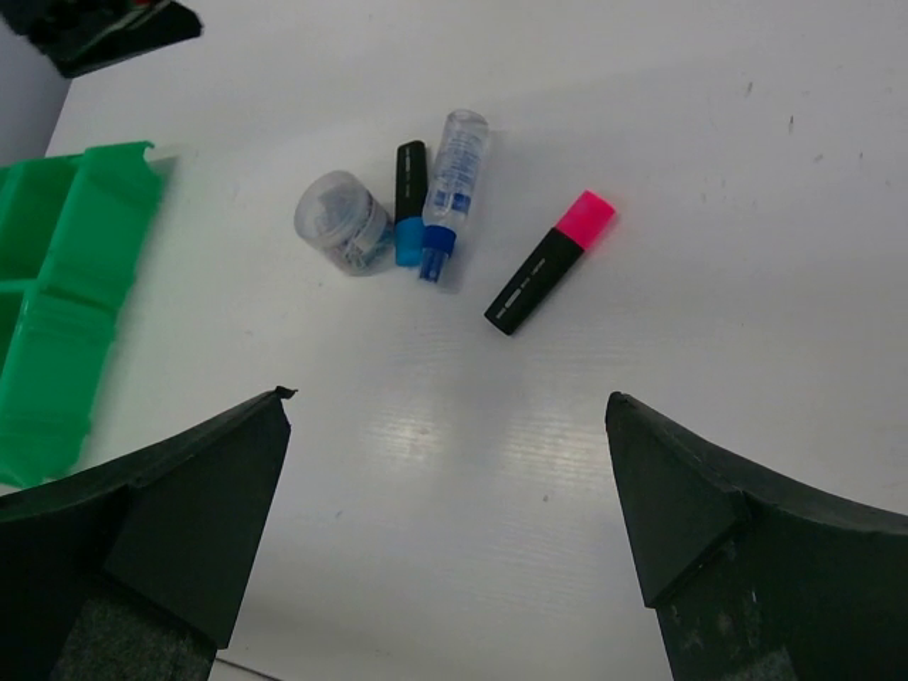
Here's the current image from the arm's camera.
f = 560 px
[request] How should I move, left or right, to get my gripper in line with the pink highlighter at (551, 261)?
[reply] right
[request] Along the gripper's pointing direction, how far is the fingertip plane from the pink highlighter at (551, 261) in inches? Number only.
[reply] 7.1
